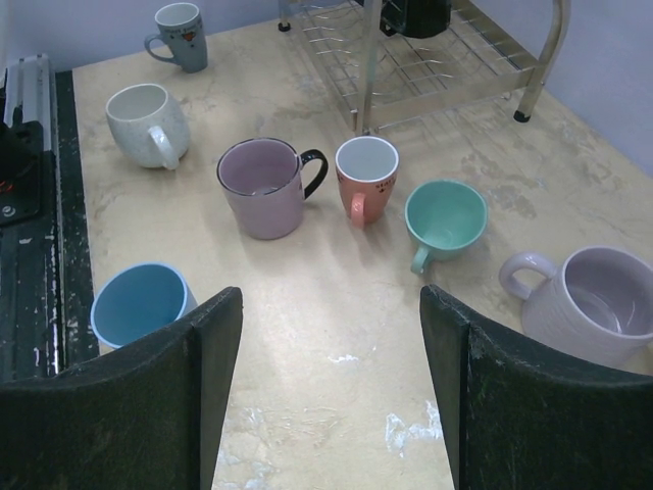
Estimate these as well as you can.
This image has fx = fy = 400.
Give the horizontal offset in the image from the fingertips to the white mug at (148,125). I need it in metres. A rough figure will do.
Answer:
left: 0.23 metres
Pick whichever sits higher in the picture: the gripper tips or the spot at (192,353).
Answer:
the gripper tips
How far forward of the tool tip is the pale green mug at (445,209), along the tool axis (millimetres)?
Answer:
approximately 244 millimetres
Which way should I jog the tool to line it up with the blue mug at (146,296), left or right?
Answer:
left
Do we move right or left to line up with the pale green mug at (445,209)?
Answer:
right
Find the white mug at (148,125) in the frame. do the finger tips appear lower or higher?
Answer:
lower
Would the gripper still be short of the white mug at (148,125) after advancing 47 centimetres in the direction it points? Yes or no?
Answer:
no
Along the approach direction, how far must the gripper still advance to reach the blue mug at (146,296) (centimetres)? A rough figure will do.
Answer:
approximately 12 centimetres
